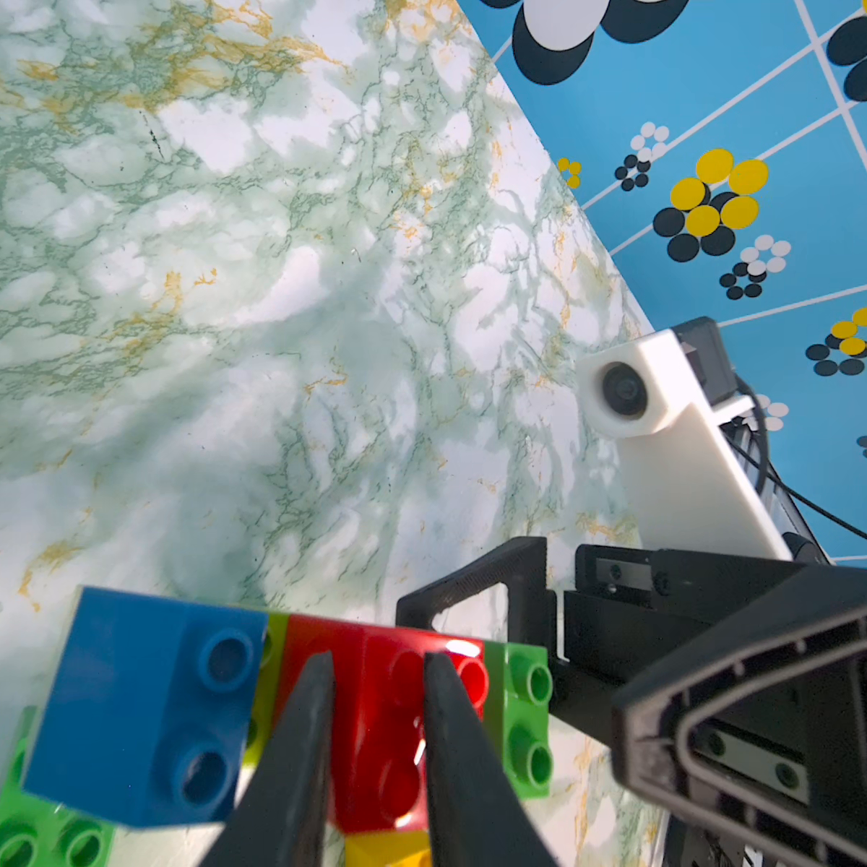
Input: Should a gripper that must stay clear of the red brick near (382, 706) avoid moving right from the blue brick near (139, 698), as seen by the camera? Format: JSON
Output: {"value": "yes"}
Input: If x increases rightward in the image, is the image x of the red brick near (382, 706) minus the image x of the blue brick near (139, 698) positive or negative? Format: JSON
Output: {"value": "positive"}
